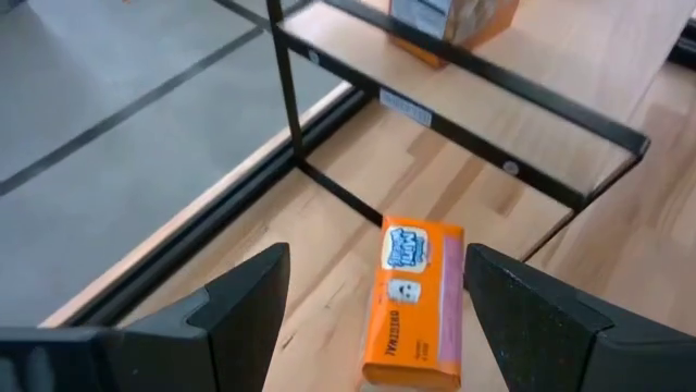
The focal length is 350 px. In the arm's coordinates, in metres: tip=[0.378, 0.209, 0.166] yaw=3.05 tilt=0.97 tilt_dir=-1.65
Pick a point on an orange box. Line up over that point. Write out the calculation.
Orange box: pixel (419, 299)
Spot straight below the gripper: (376, 309)
Offset right in the image: about 0.018 m
Offset up in the image: about 0.004 m
Image right, in the arm's axes = (cos(yaw), sin(yaw)) = (cos(3.05), sin(3.05)) = (-0.996, 0.091)
Image up, in the arm's axes = (-sin(yaw), cos(yaw)) = (-0.091, -0.996)
Move = offset right * image right + offset up * image up = 0.018 * (-0.996, 0.091) + 0.004 * (-0.091, -0.996) = (-0.018, -0.002) m
Goal = tip + move = (0.378, 0.209) + (-0.018, -0.002) = (0.360, 0.207) m
Length of the move = sqrt((-0.018)^2 + (-0.002)^2) = 0.018 m
Lined up to begin with (within 0.02 m)? 0.018 < 0.02, so yes
